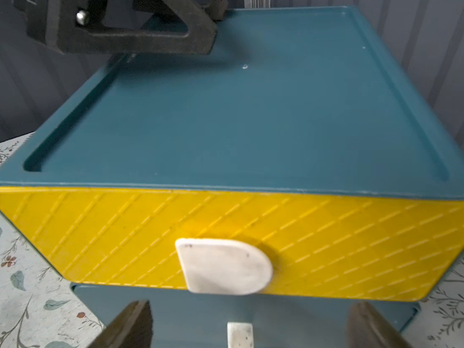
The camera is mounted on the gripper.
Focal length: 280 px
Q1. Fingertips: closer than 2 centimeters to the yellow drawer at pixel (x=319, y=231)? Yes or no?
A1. No.

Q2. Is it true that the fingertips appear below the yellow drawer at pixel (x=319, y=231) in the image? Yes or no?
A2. Yes.

